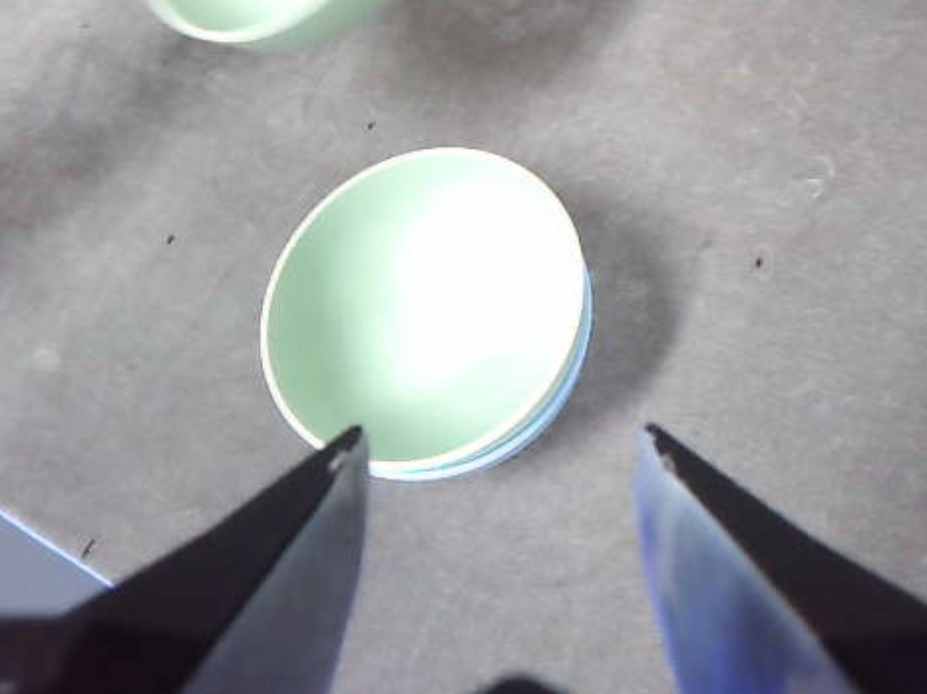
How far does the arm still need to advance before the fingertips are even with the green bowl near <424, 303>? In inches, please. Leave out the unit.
10.4
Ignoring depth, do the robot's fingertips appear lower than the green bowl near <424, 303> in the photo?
yes
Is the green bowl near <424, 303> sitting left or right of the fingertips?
left
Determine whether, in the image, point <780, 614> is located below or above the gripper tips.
below
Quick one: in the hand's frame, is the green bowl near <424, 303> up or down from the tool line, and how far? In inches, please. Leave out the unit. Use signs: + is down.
3.5
